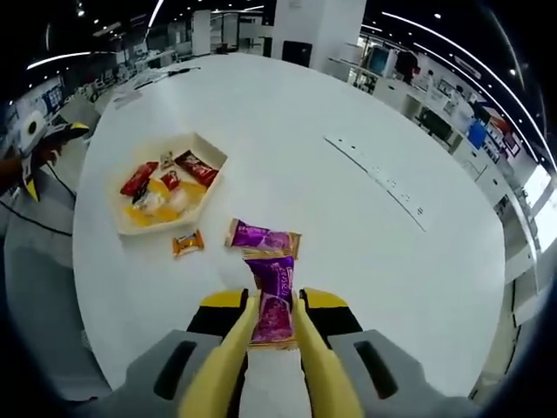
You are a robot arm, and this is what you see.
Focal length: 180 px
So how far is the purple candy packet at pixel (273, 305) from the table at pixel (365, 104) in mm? 771 millimetres
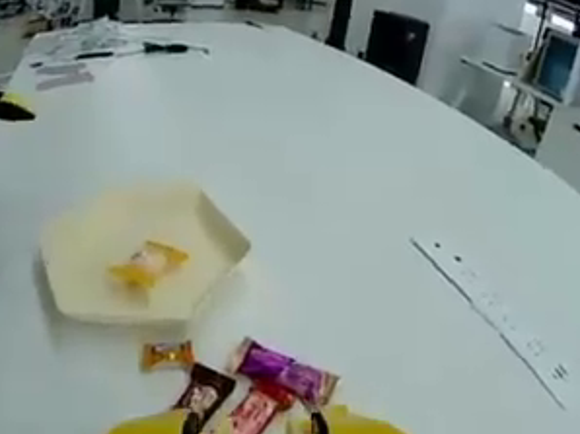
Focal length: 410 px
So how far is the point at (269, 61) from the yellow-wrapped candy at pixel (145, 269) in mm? 1009 millimetres
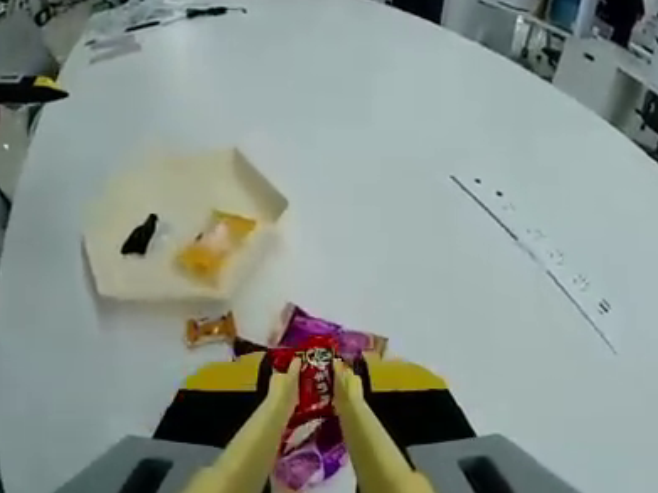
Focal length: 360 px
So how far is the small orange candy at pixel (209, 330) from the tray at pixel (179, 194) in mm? 178 millimetres
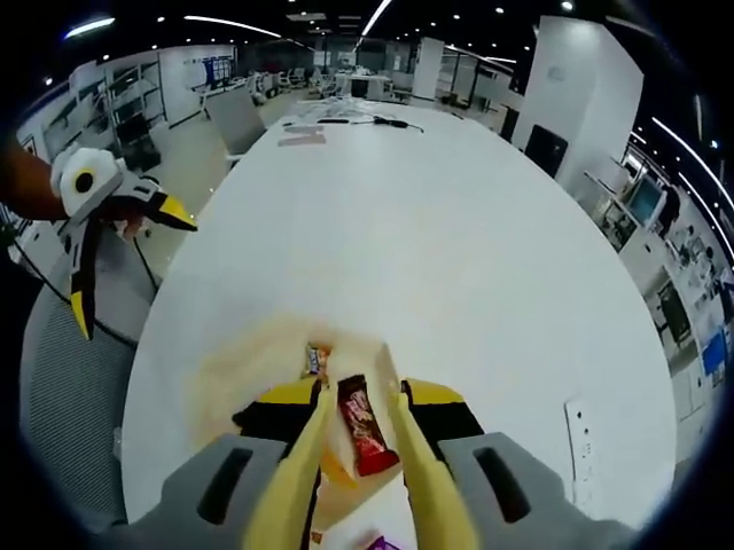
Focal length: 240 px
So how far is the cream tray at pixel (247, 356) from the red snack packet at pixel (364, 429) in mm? 142 millimetres
